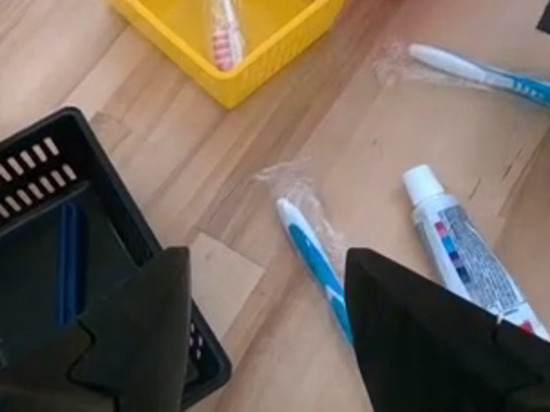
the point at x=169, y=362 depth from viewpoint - 8.5 centimetres
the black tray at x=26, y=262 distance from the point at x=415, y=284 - 26.6 centimetres
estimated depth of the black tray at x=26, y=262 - 30.6 centimetres
